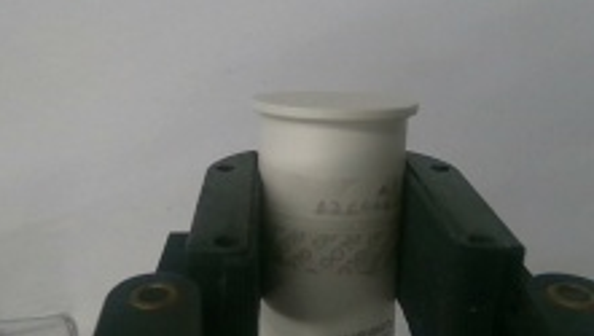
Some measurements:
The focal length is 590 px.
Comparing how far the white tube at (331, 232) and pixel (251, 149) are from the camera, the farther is pixel (251, 149).
